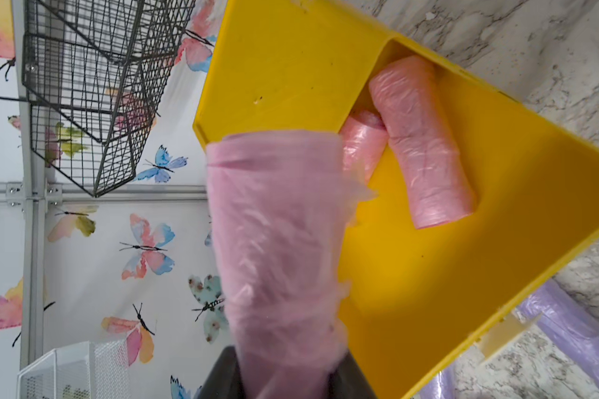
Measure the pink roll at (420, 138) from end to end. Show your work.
Actual size ≈ 10.1 cm
Edge pixels: (396, 61), (447, 222)
Size in the image = √((447 - 396)² + (222 - 61)²) = 169 px
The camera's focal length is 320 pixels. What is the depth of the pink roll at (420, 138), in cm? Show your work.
Depth = focal length · actual size / size in the image = 320 · 10.1 / 169 = 19.1 cm
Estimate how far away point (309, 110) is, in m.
0.221
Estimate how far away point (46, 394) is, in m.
0.520
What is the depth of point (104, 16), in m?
0.392
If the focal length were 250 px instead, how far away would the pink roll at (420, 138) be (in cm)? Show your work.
Depth = focal length · actual size / size in the image = 250 · 10.1 / 169 = 14.9 cm
